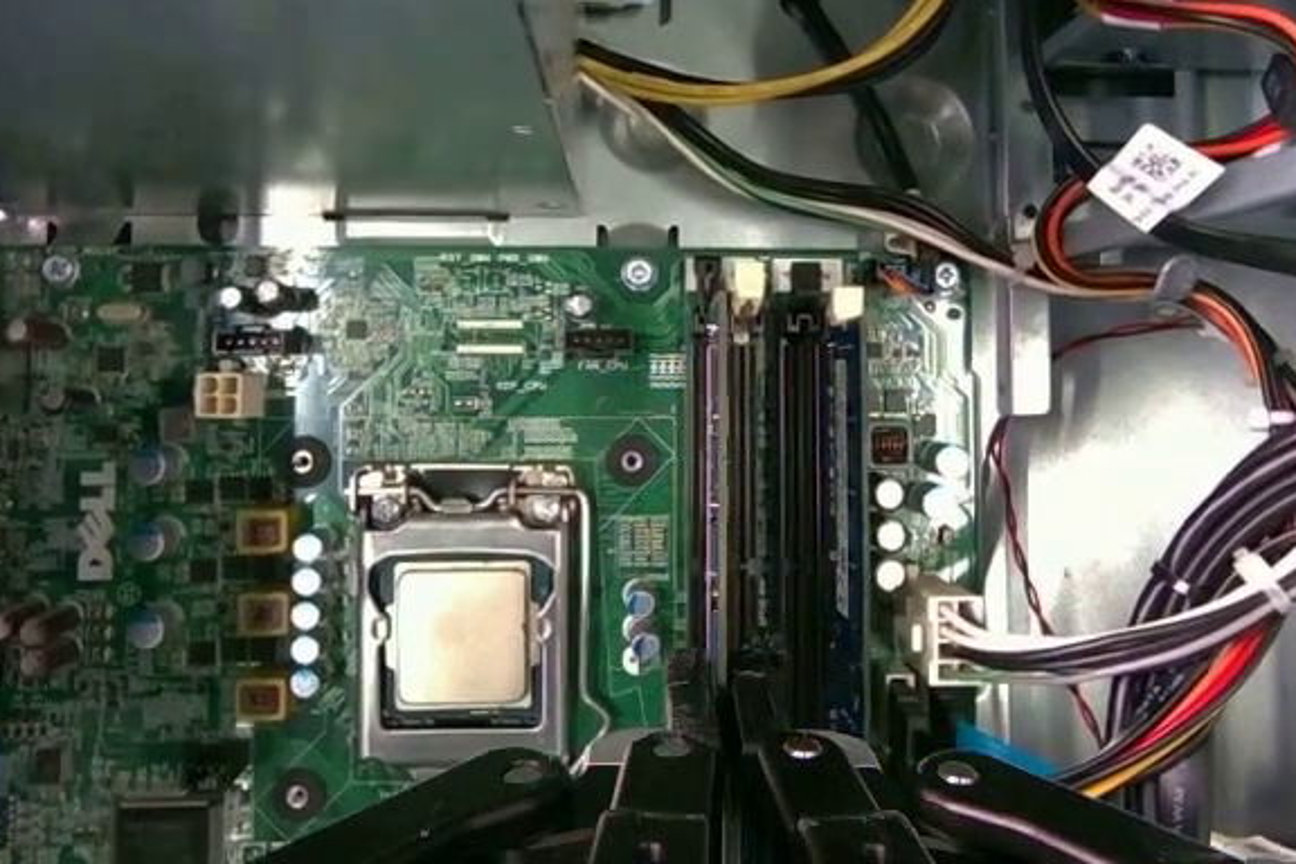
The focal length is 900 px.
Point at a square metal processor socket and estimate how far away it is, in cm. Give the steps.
Position in the image: (460, 640)
Endpoints: (460, 561), (460, 707)
Size in pixels = 707 - 561 = 146 px
True size ≈ 3.2 cm
Distance = focal length · true size / size in pixels = 900 · 3.2 / 146 = 19.7 cm
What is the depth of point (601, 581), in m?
0.20
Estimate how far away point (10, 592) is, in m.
0.20
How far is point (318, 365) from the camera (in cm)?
20.5
